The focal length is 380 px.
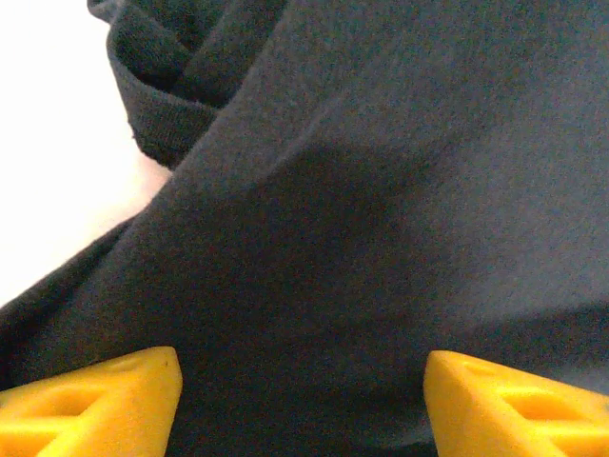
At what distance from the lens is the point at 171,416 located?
9.2 centimetres

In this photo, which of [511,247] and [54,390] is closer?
[54,390]

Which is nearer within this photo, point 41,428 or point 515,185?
point 41,428

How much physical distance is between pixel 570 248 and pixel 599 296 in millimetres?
19

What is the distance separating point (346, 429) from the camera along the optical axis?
0.103 m

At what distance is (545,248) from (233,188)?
0.291ft

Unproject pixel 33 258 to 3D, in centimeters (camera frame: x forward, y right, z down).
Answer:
(9.2, -6.6, 0.7)

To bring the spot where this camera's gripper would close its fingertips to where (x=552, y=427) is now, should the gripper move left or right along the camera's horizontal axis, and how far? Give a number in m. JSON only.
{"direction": "right", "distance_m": 0.040}

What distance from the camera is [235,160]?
0.081 metres

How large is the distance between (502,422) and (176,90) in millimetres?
98

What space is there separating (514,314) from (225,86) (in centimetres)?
10.1

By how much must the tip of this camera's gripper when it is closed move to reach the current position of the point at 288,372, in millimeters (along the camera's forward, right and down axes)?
(6, -3, 3)

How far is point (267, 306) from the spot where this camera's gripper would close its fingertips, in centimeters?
1.8

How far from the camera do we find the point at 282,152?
83mm

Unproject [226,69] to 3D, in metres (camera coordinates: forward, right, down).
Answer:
(0.092, -0.018, -0.040)

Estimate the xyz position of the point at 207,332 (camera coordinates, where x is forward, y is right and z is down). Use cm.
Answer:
(9.4, -2.3, 2.5)

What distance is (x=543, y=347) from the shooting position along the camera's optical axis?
0.109m

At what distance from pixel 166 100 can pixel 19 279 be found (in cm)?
5.8

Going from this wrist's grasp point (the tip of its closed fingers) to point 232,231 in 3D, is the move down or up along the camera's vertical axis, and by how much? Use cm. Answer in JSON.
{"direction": "up", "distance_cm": 3.4}

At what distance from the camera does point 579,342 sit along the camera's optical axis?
11.1 centimetres

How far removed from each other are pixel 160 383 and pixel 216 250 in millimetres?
32

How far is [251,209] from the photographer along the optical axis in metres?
0.086

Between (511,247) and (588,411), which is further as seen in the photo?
(511,247)

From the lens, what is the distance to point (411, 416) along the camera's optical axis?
105mm

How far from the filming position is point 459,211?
98 mm
